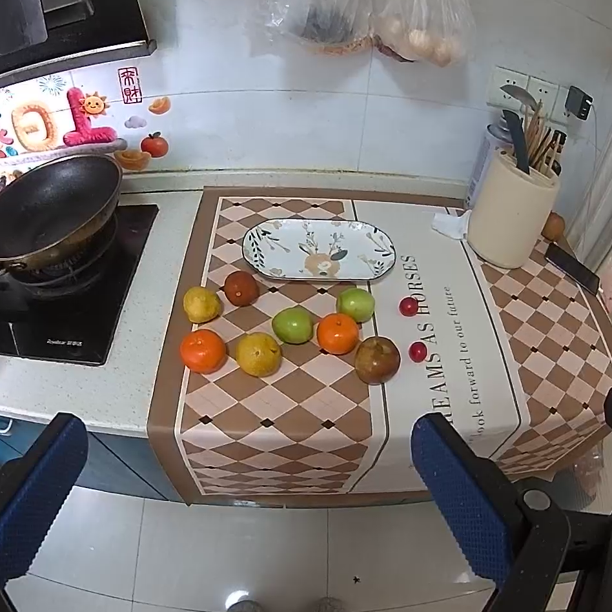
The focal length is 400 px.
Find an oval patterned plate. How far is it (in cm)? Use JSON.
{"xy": [293, 250], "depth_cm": 72.7}
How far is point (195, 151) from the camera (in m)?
0.82
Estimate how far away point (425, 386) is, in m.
0.54
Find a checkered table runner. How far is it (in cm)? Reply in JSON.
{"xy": [293, 430], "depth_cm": 51.2}
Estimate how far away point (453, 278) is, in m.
0.68
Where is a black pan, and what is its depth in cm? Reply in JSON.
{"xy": [52, 209], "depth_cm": 74.4}
